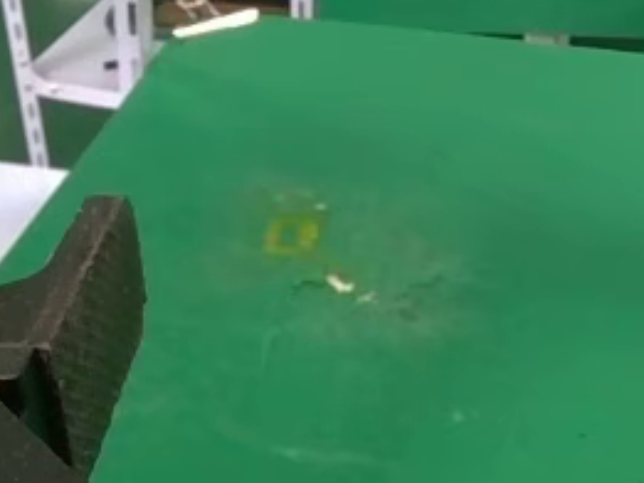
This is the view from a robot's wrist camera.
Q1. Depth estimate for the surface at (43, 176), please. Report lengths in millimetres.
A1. The camera is 930 mm from the surface at (43, 176).

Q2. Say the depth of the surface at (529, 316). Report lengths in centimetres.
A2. Roughly 60.3 cm from the viewpoint.

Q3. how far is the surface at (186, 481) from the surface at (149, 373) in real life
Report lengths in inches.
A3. approx 3.0 in

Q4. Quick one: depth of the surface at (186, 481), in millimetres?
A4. Estimated at 520 mm.

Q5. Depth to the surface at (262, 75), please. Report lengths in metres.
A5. The depth is 0.813 m.

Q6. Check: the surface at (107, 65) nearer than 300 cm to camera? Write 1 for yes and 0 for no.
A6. 1

